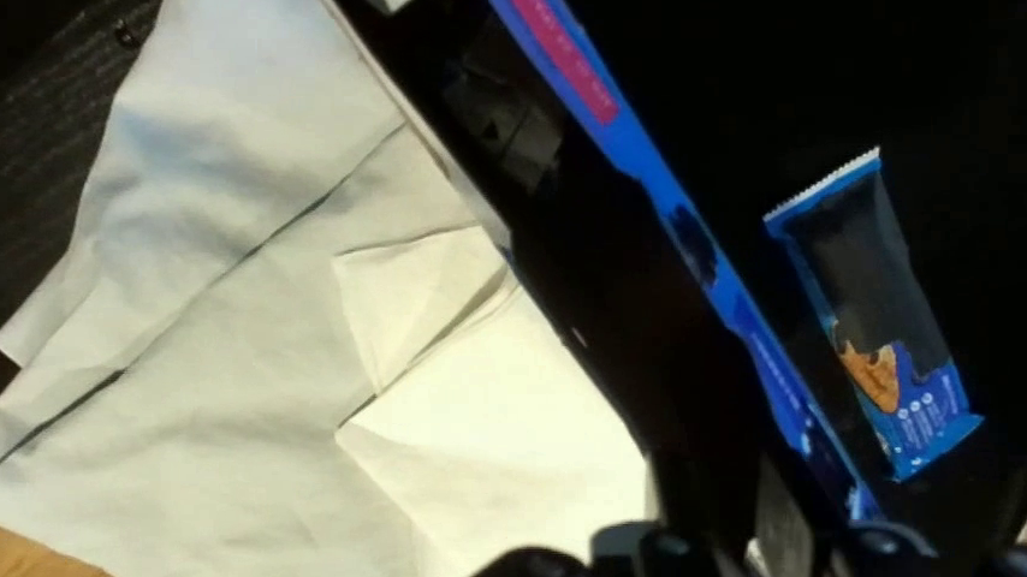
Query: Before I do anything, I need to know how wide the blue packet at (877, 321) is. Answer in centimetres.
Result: about 4.4 cm
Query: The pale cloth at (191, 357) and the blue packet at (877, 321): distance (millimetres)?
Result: about 270 mm
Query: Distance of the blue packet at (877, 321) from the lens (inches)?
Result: about 14.4 in
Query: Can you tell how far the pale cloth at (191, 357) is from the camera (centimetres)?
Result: about 32.7 cm
